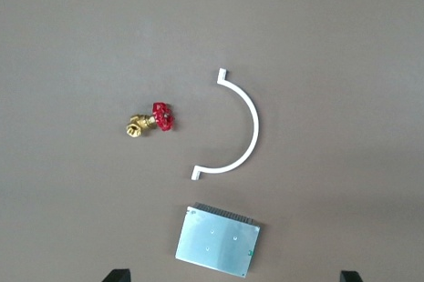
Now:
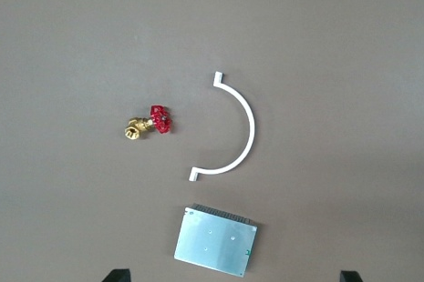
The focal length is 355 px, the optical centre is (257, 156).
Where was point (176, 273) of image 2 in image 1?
[177, 273]
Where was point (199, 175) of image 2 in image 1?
[201, 173]
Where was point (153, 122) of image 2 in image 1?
[155, 119]
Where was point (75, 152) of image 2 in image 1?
[75, 149]
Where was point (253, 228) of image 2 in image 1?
[256, 229]
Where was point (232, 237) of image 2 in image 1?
[235, 237]
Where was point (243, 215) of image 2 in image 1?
[245, 214]
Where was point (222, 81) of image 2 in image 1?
[226, 78]
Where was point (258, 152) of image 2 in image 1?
[262, 151]
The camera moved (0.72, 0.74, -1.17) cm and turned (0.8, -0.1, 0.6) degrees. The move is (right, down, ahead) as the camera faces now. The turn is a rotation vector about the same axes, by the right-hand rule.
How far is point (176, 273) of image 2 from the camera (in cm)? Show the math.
In image 1: (177, 273)
Lens distortion: small
Without the rotation = (177, 273) rotated by (-0.8, 0.1, -0.6) degrees = (179, 279)
Parallax in y = 279 − 273 = 6 px, too small to triangulate
Depth ≈ 67.6 cm
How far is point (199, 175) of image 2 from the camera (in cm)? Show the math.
In image 1: (201, 173)
Lens distortion: small
Without the rotation = (201, 173) rotated by (-0.8, 0.1, -0.6) degrees = (202, 179)
Parallax in y = 179 − 175 = 4 px, too small to triangulate
Depth ≈ 65.0 cm
